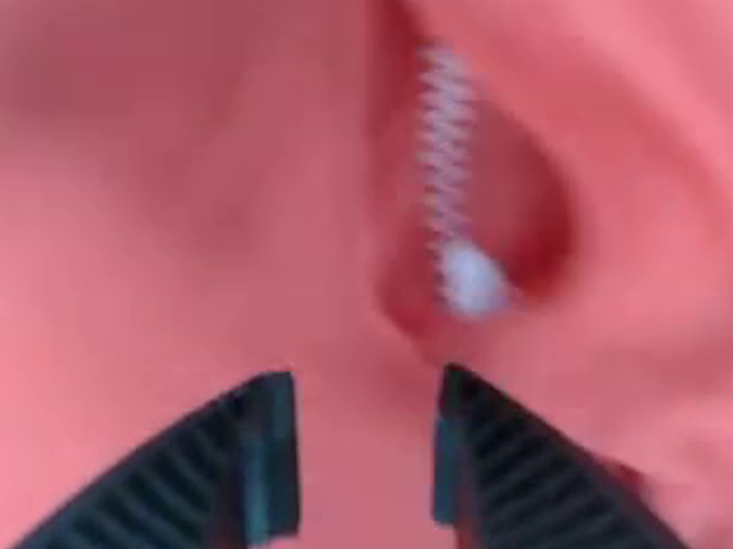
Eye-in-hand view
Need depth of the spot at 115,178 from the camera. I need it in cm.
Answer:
16.0 cm
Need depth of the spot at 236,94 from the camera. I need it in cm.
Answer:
15.5 cm
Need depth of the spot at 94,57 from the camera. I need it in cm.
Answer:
15.0 cm
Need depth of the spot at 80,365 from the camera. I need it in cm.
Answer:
17.5 cm
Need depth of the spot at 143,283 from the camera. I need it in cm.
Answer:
16.8 cm
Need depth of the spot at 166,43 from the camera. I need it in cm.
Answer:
15.0 cm
